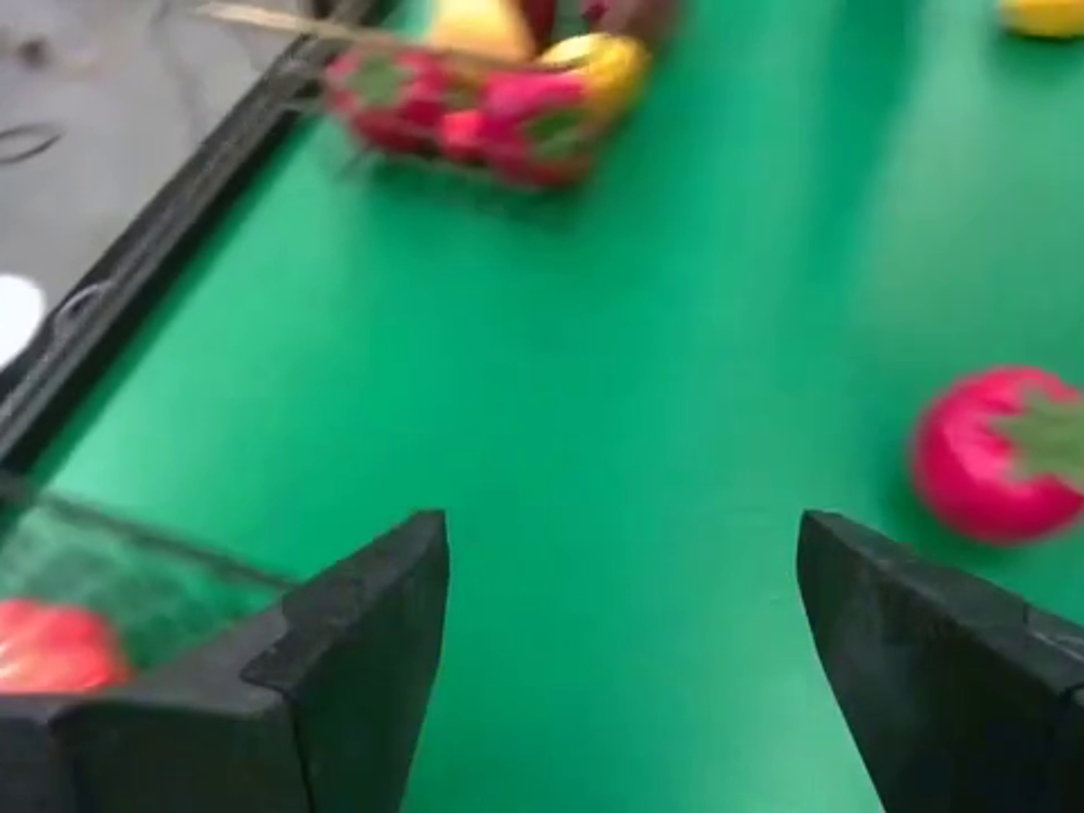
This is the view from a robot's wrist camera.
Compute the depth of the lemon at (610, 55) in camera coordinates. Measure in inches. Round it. Approximately 17 inches
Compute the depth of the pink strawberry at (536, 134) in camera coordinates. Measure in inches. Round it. Approximately 16 inches
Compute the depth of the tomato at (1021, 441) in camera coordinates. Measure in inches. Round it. Approximately 11 inches
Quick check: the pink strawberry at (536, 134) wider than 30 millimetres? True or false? True
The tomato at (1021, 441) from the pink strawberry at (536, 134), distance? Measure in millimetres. Approximately 281 millimetres
